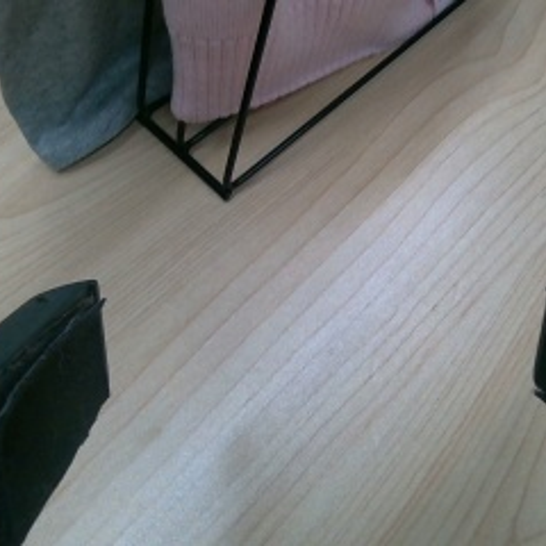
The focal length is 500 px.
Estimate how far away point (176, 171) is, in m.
0.226
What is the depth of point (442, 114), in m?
0.226
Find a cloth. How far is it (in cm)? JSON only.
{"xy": [328, 32], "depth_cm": 21.1}
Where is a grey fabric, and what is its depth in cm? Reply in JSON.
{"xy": [62, 42], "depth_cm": 18.7}
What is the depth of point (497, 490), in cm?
16.2
